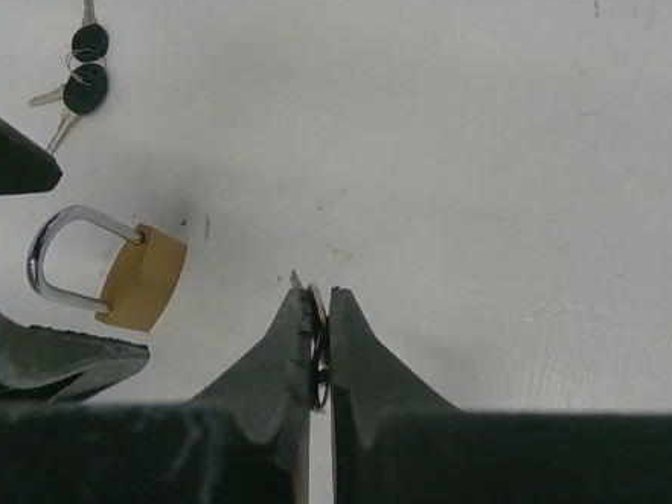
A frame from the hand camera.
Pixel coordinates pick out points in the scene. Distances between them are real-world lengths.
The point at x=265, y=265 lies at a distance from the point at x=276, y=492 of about 0.296 m.
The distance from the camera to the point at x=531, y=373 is 0.304 m.
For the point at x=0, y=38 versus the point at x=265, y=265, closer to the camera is the point at x=265, y=265.
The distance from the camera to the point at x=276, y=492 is 0.053 m.
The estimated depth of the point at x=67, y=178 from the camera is 0.390 m.
